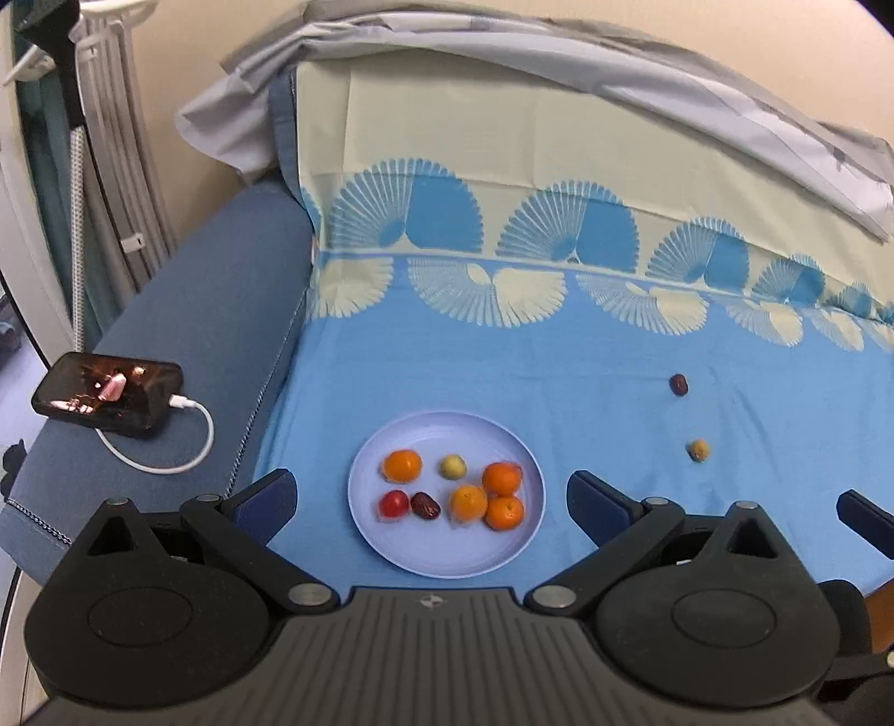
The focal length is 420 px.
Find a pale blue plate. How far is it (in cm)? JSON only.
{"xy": [439, 548], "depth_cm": 37.6}
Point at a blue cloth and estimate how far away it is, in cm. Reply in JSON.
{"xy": [532, 374], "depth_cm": 55.8}
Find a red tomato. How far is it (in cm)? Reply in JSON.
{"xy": [395, 502], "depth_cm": 38.3}
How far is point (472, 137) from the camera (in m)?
0.597
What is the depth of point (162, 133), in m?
0.708
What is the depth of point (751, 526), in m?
0.073
